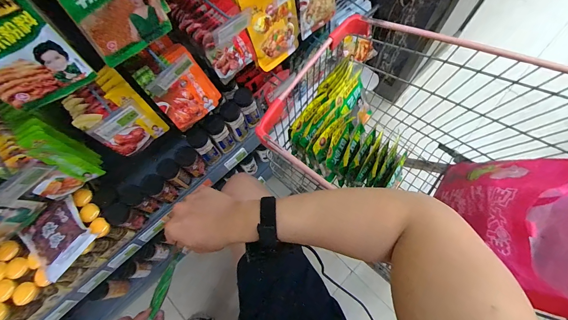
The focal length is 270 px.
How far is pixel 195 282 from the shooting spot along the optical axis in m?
1.07

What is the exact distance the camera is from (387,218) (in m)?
0.31

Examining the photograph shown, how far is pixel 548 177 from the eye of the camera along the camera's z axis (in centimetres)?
46.3

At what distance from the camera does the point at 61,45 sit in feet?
1.32

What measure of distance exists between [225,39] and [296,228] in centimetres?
42.6

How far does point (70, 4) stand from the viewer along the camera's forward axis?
37.6 cm

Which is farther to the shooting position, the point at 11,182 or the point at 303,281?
the point at 303,281

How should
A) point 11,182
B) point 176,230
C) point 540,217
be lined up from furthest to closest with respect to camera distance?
point 540,217
point 11,182
point 176,230

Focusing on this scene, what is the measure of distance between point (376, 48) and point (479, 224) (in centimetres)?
84.5

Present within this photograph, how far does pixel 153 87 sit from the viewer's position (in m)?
0.50

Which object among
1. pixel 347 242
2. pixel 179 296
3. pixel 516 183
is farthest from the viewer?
pixel 179 296

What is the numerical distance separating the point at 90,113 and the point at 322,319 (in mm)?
617

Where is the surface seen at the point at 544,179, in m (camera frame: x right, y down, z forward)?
(0.446, 0.034, 0.459)

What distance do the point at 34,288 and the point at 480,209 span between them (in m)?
0.99

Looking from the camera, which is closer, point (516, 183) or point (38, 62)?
point (38, 62)

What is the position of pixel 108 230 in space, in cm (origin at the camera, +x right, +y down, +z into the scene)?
(-43.4, 17.3, 66.4)

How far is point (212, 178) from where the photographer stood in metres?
0.83

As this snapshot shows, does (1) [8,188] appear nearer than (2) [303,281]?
Yes

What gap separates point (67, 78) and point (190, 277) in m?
0.87

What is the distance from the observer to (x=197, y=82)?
2.048 ft

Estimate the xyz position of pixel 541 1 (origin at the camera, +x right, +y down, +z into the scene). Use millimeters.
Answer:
(1414, -873, 1477)

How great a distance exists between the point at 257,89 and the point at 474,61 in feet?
2.86

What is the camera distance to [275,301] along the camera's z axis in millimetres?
576
